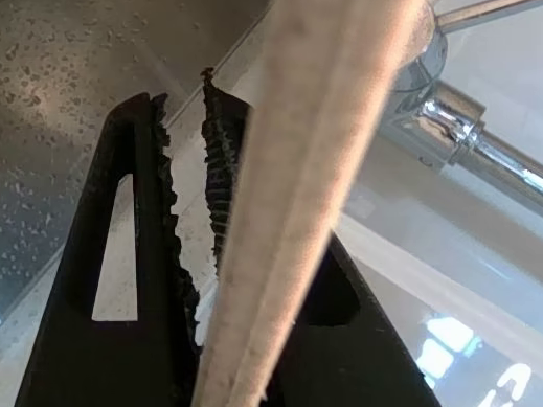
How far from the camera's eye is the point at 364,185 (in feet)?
1.470

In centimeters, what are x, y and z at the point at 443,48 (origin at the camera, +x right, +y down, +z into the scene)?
(8.4, -7.9, 36.1)

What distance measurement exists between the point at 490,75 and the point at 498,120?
3.2 cm

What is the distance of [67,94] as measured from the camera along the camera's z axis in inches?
13.97

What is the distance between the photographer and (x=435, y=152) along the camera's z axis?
401 millimetres

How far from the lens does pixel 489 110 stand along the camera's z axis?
1.534 feet

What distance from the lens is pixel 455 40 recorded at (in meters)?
0.478

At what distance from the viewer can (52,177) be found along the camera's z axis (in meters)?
0.345

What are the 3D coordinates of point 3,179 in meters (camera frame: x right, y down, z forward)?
(-0.143, -0.012, 0.342)

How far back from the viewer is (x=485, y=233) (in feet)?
1.467

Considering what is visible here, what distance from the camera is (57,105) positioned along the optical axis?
35.3 cm

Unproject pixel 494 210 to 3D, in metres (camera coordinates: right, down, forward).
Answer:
(0.131, 0.003, 0.449)

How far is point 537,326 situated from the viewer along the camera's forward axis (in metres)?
0.439
